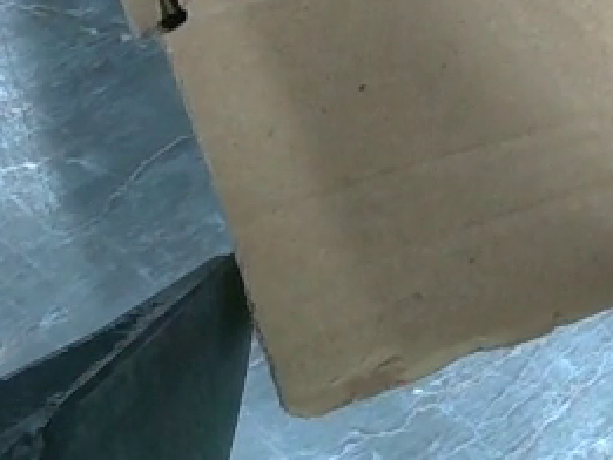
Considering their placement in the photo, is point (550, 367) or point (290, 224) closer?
point (290, 224)

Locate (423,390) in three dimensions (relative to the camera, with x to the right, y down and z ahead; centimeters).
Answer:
(2.8, 3.8, 21.9)

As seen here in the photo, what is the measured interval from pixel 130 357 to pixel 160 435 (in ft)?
0.039

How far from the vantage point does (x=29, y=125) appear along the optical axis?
0.615 feet

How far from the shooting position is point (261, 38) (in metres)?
0.121

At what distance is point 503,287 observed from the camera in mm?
134

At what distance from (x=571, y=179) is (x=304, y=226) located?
4.0 cm

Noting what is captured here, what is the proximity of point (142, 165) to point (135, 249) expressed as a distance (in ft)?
0.059

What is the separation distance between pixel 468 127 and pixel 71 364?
0.059 m

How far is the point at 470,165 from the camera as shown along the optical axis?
0.422 ft

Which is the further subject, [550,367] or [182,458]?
[550,367]

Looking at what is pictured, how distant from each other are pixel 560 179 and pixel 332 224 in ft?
0.111

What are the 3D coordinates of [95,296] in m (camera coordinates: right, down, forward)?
(-0.042, 0.013, 0.200)

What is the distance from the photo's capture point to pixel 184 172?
194 mm

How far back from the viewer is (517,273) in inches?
5.25

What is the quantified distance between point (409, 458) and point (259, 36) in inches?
5.30

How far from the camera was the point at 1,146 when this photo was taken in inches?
7.40

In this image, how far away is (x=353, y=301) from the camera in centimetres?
13.1

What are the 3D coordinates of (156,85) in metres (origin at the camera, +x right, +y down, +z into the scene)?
(-0.029, -0.029, 0.188)

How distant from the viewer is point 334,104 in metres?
0.124
